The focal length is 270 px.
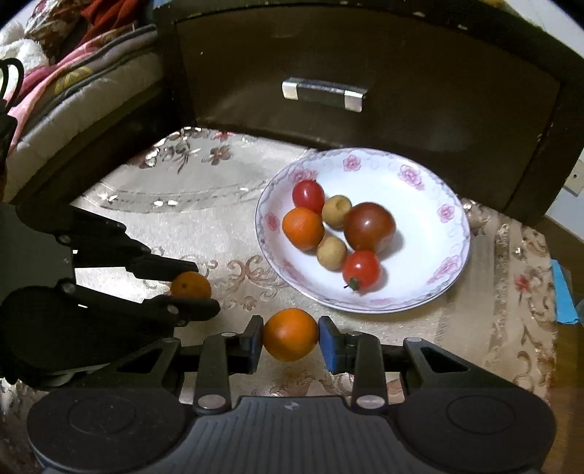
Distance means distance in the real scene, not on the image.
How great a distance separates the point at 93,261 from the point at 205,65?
30.2 centimetres

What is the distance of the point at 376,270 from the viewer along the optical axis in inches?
7.32

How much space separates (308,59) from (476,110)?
0.177 m

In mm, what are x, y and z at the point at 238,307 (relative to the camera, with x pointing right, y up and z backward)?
(-44, -40, -211)

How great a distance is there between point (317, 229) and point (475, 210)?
0.181 metres

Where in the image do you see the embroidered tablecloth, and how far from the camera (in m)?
(204, 226), 0.263 m

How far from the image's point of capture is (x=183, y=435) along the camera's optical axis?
0.043m

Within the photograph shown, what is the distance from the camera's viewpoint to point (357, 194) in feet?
0.858

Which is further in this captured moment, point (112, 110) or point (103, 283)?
point (112, 110)

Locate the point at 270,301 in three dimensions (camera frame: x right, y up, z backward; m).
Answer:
(-0.018, -0.035, -0.212)

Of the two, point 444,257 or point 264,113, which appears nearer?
point 444,257

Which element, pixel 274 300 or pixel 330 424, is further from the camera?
pixel 274 300

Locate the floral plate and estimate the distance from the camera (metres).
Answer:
[452,204], 0.213 metres

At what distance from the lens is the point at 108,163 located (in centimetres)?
33.0

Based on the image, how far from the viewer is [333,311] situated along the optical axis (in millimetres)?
201

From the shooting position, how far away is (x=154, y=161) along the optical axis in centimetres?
34.0

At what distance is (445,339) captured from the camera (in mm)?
176

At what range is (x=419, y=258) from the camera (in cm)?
21.1

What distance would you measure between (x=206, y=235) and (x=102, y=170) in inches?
9.67
